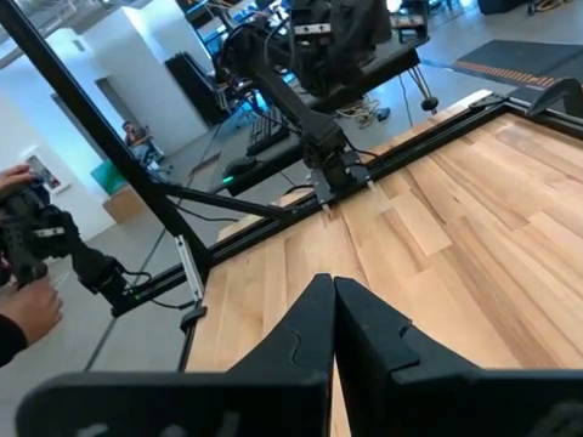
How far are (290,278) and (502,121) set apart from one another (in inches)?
20.53

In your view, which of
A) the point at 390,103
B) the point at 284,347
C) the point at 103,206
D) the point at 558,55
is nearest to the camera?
the point at 284,347

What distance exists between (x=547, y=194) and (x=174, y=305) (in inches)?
29.09

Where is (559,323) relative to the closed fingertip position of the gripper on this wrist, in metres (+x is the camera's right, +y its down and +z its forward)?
(0.257, 0.086, 0.277)

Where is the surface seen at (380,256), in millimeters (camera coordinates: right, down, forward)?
(143, 61, 625)

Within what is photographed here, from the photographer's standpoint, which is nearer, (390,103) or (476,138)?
(476,138)

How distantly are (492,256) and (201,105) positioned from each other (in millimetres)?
6298

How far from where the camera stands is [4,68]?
16.667 ft

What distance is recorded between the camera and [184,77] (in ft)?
20.063

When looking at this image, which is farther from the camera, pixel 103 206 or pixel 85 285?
pixel 103 206

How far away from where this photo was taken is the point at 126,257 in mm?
4336

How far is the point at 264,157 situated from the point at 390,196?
54.3cm

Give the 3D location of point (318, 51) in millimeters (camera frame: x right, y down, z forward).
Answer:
(41, -245, 578)

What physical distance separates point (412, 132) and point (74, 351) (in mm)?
3217

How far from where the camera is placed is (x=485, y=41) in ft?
13.806

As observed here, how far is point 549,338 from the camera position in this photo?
378mm

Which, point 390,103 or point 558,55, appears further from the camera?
point 390,103

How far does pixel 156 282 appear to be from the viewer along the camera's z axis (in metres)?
0.967

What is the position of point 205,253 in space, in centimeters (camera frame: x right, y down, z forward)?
(-19.7, 8.0, 91.1)

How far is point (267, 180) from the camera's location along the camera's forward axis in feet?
4.074

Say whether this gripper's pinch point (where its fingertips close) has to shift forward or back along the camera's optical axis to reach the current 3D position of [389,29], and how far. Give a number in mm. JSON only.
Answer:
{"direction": "forward", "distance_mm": 407}

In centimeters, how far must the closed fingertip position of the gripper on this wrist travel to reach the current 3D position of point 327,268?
57.4

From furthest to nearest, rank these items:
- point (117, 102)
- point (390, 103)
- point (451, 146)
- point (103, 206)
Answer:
point (117, 102), point (103, 206), point (390, 103), point (451, 146)

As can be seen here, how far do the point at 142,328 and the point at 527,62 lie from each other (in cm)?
371.6

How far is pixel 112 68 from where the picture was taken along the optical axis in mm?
5908

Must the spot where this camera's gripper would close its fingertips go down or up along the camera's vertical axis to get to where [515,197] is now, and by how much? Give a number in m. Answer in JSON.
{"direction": "up", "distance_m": 0.051}

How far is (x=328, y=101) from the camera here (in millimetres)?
1137
